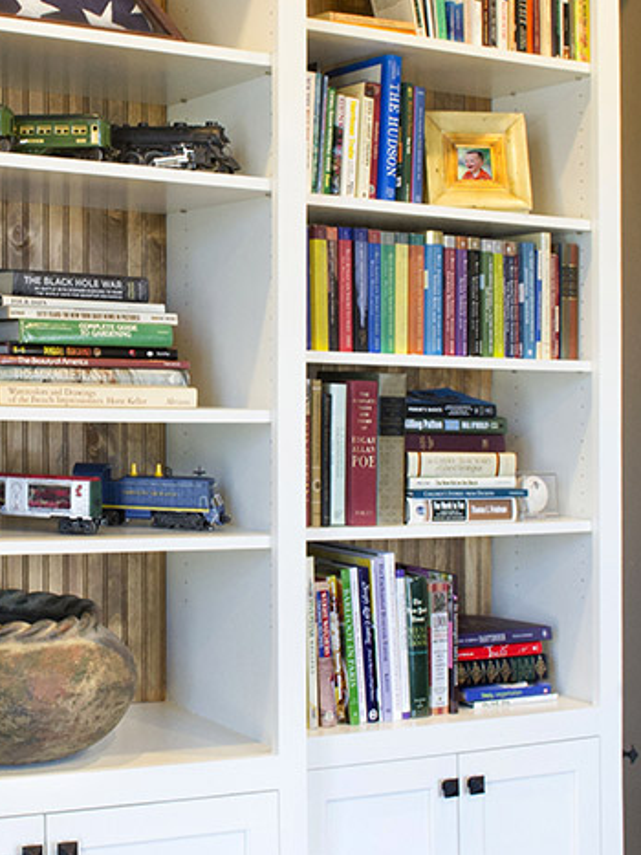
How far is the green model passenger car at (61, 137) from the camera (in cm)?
242.2
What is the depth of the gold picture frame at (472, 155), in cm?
292.2
